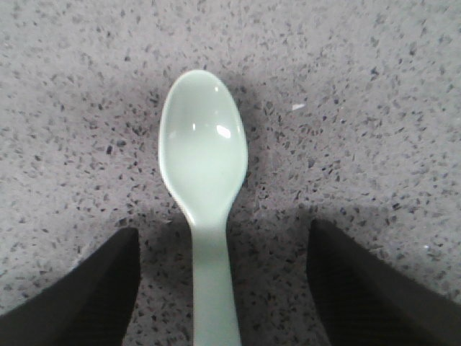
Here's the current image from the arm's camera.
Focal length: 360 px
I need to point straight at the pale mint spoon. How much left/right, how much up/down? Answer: left 0.7 centimeters; up 2.8 centimeters
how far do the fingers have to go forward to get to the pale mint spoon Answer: 2.5 centimeters
